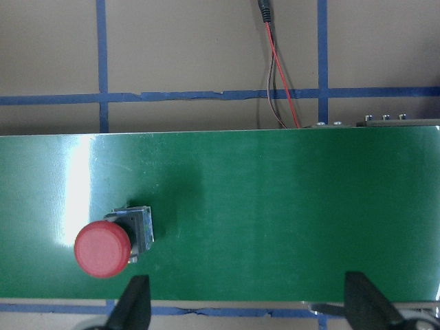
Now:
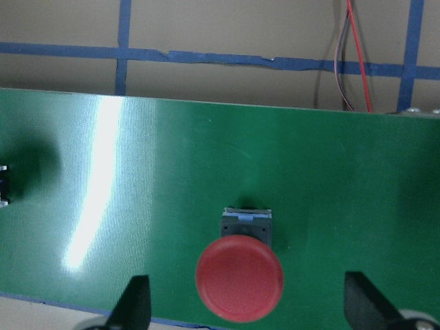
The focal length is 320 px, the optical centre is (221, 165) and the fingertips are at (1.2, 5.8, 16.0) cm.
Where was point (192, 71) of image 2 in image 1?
[161, 107]
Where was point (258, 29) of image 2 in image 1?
[208, 70]
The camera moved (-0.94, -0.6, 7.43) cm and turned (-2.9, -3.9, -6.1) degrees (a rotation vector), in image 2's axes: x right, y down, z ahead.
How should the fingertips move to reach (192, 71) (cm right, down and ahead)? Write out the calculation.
Same point in image 1: (161, 107)
Lens distortion: small
Corrected for the turn = (161, 107) rotated by (2.9, 3.9, 6.1) degrees = (190, 86)
Shift in y = 86 - 71 = 15 px
Pixels from centre = 86 - 165 = -79 px
Depth = (focal length · move down - pixels from centre · move ahead) / shift = (320 · (-0.6) - (-79) · 7.43) / 15 = (-192 - (-586.97)) / 15 = 394.97 / 15 = 26.3 cm
Right of the camera = (x - centre x) · depth / focal length = (192 - 221) · 26.3 / 320 = -2.4 cm
Down from the camera = (y - centre y) · depth / focal length = (71 - 165) · 26.3 / 320 = -7.7 cm
Offset = (right, down, depth) - fingertips = (-2.4, -7.7, 26.3) - (1.2, 5.8, 16.0) = (-3.6, -13.5, 10.3) cm
Would closing now pinch that exact spot? no
